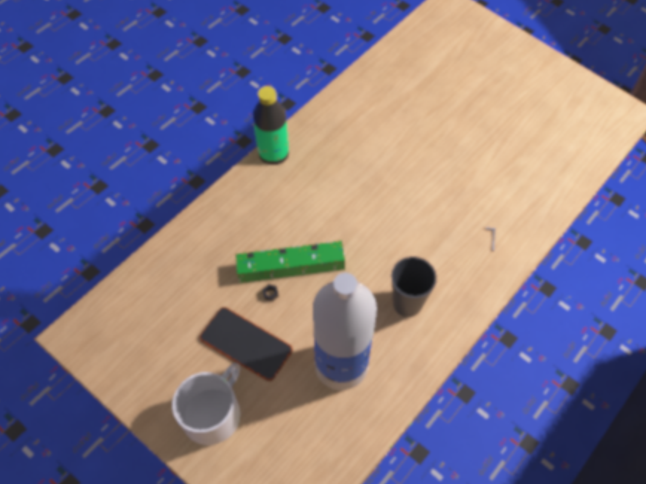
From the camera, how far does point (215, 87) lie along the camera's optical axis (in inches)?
96.27

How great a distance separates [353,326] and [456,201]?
1.564 feet

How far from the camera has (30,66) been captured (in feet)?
8.16

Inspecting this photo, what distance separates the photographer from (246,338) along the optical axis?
1214mm

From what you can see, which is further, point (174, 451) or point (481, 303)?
point (481, 303)

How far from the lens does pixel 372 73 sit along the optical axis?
4.924 feet

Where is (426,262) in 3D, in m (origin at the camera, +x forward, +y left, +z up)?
(1.170, -0.169, -0.034)

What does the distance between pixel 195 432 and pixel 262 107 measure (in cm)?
55.1

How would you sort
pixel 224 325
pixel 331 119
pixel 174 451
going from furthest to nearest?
pixel 331 119 → pixel 224 325 → pixel 174 451

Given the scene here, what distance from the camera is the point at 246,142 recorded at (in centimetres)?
233.6

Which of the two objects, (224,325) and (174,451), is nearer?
(174,451)

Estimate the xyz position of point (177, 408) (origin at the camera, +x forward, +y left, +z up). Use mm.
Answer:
(1111, 217, -251)

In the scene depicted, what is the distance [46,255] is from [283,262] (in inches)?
45.45

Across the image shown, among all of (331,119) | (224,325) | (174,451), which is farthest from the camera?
(331,119)

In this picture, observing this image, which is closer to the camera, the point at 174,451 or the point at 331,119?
the point at 174,451

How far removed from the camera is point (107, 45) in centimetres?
253.4

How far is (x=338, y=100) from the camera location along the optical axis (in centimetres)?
146.7

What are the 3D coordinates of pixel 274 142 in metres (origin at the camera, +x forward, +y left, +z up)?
(1.326, 0.087, 0.182)

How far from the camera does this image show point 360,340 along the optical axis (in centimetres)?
99.9

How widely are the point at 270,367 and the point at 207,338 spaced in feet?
0.38

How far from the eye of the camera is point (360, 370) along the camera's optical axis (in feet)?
3.68

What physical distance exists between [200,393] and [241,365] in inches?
3.08

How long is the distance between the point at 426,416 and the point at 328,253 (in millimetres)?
829
